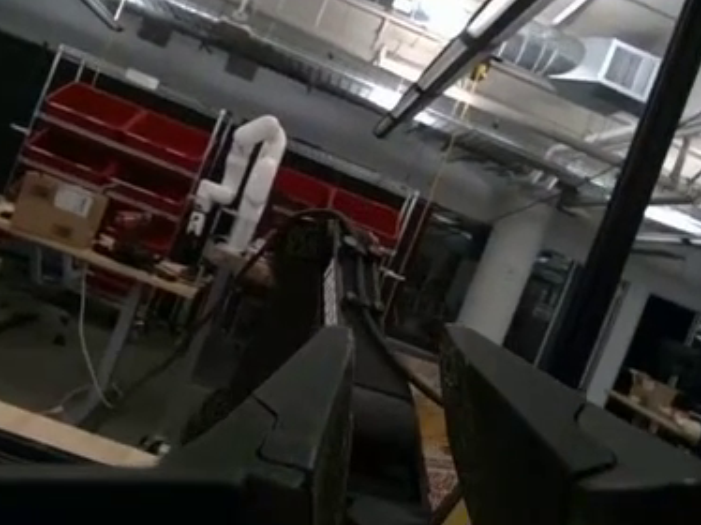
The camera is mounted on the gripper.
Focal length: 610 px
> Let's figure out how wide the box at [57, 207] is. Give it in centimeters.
Somewhere near 25.2 cm.
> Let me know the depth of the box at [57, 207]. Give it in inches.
The camera is 106.5 in from the box at [57, 207].
